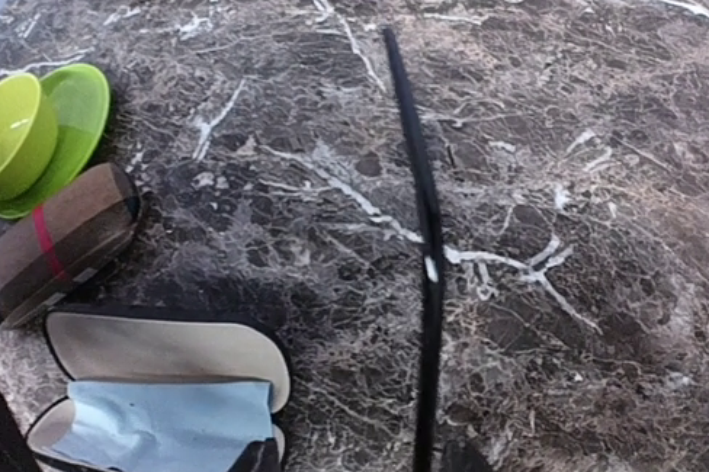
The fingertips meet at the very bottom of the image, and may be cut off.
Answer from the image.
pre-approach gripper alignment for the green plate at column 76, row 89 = left 24.6 centimeters, up 2.0 centimeters
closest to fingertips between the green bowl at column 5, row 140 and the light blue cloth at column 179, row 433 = the light blue cloth
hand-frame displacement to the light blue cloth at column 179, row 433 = left 9.8 centimeters, down 12.6 centimeters, forward 10.2 centimeters
